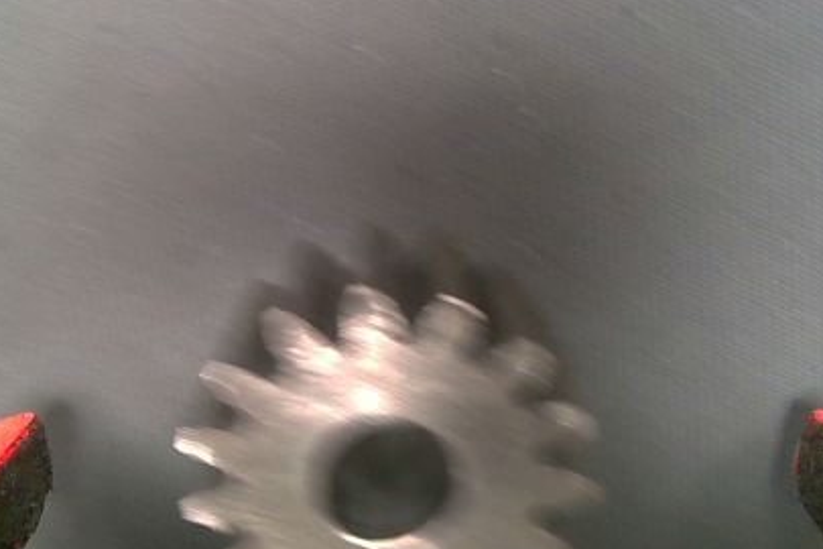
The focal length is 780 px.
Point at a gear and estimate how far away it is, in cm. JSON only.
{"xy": [429, 379], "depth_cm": 8.1}
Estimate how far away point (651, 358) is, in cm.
10.6
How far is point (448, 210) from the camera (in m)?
0.101
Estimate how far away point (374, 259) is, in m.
0.102
